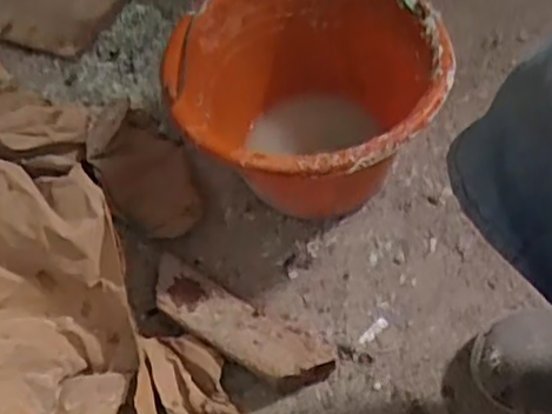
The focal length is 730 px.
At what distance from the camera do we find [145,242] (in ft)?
2.367

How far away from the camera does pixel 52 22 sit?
3.012 ft

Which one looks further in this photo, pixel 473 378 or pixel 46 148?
pixel 46 148

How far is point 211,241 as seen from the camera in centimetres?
74.0

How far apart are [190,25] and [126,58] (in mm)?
224

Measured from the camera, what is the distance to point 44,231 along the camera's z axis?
2.009 ft

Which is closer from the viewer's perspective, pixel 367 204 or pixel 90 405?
pixel 90 405

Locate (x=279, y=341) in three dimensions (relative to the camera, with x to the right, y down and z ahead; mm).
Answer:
(3, 119, 649)

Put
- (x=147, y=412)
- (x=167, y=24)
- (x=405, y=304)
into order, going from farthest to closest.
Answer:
1. (x=167, y=24)
2. (x=405, y=304)
3. (x=147, y=412)

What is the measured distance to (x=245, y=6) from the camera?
28.14 inches

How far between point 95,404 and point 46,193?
0.186 m

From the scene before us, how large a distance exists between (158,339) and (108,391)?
0.209ft

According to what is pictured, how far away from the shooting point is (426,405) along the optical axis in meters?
0.641

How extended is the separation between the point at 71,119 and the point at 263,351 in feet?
1.022

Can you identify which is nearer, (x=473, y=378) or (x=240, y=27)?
(x=473, y=378)

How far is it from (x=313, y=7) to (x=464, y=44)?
0.209m

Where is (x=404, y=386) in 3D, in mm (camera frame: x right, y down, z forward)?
(114, 160, 650)

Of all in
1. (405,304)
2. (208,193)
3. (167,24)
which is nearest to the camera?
(405,304)

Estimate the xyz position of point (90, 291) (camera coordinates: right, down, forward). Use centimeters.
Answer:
(-16.1, 7.3, 64.1)

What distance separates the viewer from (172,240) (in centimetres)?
73.1

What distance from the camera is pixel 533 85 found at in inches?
14.02

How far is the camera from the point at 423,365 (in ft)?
2.150

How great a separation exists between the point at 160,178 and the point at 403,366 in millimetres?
304
